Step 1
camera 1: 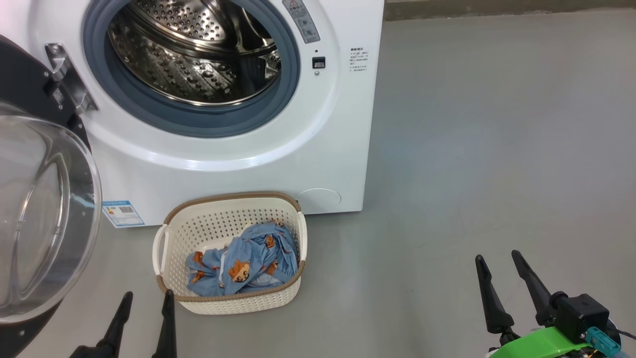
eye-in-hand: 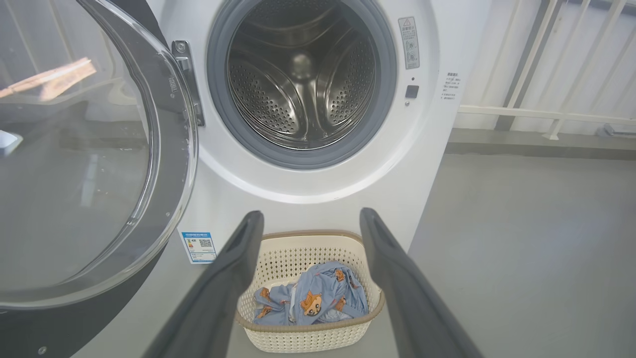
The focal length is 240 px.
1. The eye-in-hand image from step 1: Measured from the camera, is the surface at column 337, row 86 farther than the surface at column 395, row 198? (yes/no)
No.
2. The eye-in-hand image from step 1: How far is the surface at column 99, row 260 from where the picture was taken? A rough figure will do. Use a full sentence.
Along the camera's viewing axis, the surface at column 99, row 260 is 0.22m out.
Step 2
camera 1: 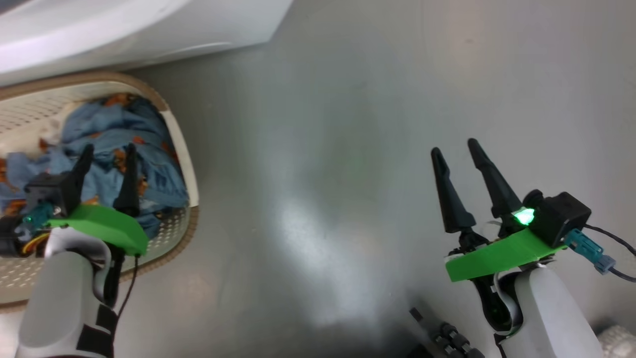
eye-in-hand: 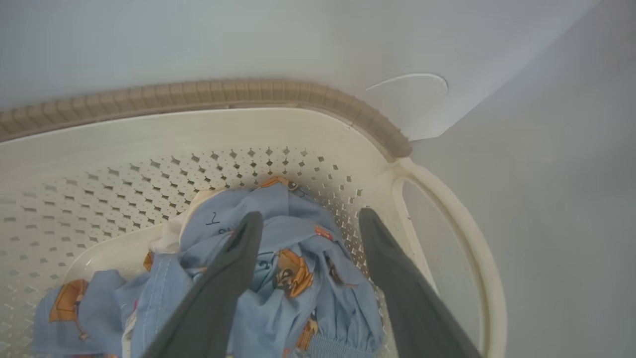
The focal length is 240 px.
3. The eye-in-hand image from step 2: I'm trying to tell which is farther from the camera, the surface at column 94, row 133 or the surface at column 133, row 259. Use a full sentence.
Between the surface at column 133, row 259 and the surface at column 94, row 133, the one that lies farther from the camera is the surface at column 133, row 259.
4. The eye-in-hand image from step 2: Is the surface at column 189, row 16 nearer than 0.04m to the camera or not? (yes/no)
No.
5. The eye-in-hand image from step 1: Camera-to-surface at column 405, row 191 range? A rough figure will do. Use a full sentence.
Looking through the camera, the surface at column 405, row 191 is about 0.55m away.
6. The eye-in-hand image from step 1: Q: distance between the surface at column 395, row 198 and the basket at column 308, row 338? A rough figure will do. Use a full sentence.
The segment joining the surface at column 395, row 198 and the basket at column 308, row 338 has a length of 0.32m.
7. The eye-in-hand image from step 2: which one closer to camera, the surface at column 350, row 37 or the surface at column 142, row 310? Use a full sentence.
Of the surface at column 350, row 37 and the surface at column 142, row 310, the lower depth value goes to the surface at column 350, row 37.
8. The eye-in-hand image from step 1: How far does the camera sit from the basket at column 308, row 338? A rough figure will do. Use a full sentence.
Along the camera's viewing axis, the basket at column 308, row 338 is 0.41m out.
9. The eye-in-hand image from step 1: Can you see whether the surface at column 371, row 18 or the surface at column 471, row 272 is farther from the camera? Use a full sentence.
Of the surface at column 371, row 18 and the surface at column 471, row 272, the one with the larger depth is the surface at column 471, row 272.
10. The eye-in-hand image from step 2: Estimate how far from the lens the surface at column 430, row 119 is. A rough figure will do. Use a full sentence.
The scene depth at the surface at column 430, row 119 is 0.23m.
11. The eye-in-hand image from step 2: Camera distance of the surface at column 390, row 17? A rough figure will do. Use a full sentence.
Along the camera's viewing axis, the surface at column 390, row 17 is 0.12m out.
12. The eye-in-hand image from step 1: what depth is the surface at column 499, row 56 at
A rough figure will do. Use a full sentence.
The surface at column 499, row 56 appears at a camera distance of 1.22m.
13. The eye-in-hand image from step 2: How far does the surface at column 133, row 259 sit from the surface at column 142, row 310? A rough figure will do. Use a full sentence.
The surface at column 142, row 310 and the surface at column 133, row 259 are 0.08m apart.
